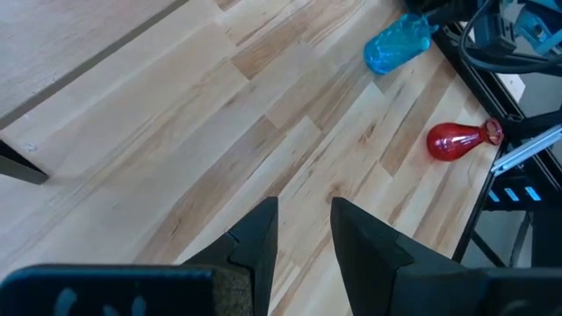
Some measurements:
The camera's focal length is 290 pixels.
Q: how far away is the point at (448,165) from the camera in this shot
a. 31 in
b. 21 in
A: b.
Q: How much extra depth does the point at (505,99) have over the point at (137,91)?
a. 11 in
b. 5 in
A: a.
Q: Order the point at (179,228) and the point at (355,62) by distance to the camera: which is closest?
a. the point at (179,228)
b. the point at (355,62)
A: a.
